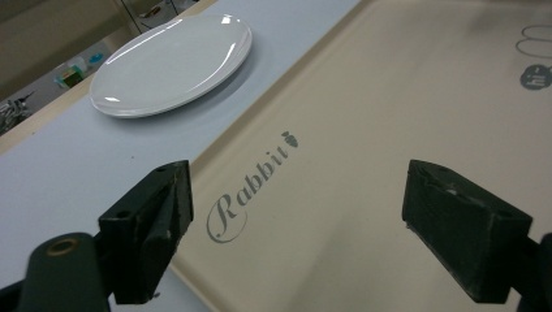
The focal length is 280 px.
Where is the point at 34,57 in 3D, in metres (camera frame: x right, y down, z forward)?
(-1.056, -0.431, 1.225)

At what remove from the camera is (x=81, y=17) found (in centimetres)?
130.3

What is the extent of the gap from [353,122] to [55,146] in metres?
0.301

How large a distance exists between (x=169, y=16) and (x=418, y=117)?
1906 mm

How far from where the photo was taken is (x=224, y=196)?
0.673ft

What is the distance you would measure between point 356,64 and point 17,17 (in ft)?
4.892

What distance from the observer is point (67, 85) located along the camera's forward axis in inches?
68.23

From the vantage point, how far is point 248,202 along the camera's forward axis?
19.8 cm

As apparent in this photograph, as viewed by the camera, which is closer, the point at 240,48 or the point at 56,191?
the point at 56,191

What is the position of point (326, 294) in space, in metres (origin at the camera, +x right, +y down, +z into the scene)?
(0.027, 0.074, 0.150)

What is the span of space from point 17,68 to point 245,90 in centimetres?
143.8

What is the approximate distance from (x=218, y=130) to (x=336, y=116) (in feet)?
0.345

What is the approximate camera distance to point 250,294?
0.158m

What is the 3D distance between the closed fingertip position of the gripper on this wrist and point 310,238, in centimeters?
7.3

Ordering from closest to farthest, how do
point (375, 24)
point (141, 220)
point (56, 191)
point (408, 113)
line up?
point (141, 220), point (408, 113), point (56, 191), point (375, 24)

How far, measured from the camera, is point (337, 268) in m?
0.158

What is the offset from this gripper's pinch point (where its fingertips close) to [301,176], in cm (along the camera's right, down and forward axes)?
(0.8, 0.7, 9.0)

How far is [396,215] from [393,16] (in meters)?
0.259

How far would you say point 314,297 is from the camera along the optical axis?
15.1 centimetres

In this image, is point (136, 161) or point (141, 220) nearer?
point (141, 220)

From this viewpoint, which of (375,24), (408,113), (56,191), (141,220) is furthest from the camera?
(375,24)

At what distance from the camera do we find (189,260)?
0.585ft

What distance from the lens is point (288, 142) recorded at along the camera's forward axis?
22.8 cm

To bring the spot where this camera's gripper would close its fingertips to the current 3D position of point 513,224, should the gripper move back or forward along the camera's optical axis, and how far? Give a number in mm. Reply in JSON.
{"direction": "back", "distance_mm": 52}

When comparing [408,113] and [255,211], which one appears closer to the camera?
[255,211]

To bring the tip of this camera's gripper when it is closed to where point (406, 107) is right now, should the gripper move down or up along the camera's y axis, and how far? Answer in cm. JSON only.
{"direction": "up", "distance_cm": 4.7}

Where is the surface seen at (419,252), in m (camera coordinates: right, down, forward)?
(0.079, 0.053, 0.154)
